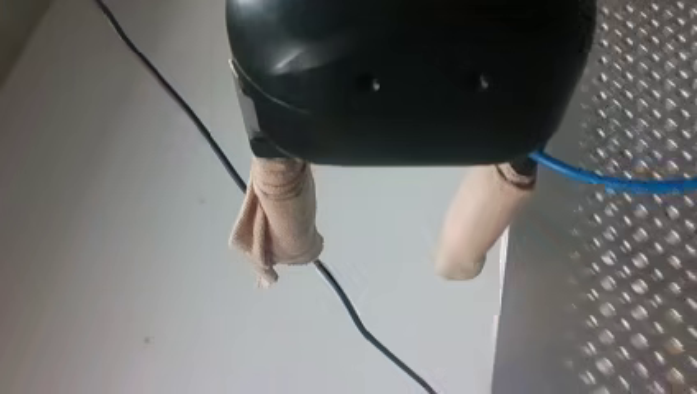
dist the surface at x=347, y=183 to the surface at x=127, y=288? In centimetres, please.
They're about 66.1cm apart.
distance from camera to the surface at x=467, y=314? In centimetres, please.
Close to 113.6cm.
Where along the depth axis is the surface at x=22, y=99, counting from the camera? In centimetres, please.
194.1cm, roughly.
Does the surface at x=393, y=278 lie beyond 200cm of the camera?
No.
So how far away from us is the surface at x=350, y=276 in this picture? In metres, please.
The surface at x=350, y=276 sits about 1.255m away.
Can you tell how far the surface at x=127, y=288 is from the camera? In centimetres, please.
Approximately 135.6cm.
